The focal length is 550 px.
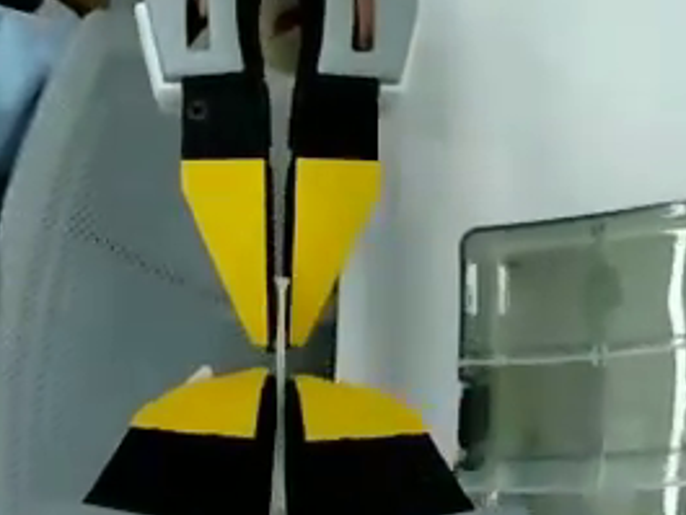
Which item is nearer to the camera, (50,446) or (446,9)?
(50,446)

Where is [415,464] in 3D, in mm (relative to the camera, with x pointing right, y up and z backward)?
(12, -32, -80)

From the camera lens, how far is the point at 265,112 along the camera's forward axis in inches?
5.13

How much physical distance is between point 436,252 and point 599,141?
0.097 metres

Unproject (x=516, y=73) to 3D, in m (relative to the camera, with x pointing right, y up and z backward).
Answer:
(0.092, 0.091, -0.263)

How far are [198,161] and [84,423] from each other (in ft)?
0.637

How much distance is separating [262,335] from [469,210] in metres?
0.165

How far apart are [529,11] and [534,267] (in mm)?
136

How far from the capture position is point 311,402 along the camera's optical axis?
10.4 centimetres

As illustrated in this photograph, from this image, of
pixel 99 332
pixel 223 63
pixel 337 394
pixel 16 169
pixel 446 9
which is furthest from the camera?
pixel 446 9

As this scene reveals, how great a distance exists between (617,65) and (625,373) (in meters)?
0.146

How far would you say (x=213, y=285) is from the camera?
292mm

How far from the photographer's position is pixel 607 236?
232 mm

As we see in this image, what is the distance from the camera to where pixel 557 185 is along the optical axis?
0.811 ft

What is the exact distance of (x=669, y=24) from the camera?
22.4 centimetres

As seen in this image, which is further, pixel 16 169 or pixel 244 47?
pixel 16 169

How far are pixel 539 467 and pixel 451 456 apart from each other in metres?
0.043

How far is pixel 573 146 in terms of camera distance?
0.245m

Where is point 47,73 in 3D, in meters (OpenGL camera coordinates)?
(-0.142, 0.083, -0.224)

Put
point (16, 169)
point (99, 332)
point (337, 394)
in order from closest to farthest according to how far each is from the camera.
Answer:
point (337, 394)
point (16, 169)
point (99, 332)

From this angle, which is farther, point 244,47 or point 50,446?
point 50,446

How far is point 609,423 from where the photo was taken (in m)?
0.219

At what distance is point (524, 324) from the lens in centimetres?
24.6
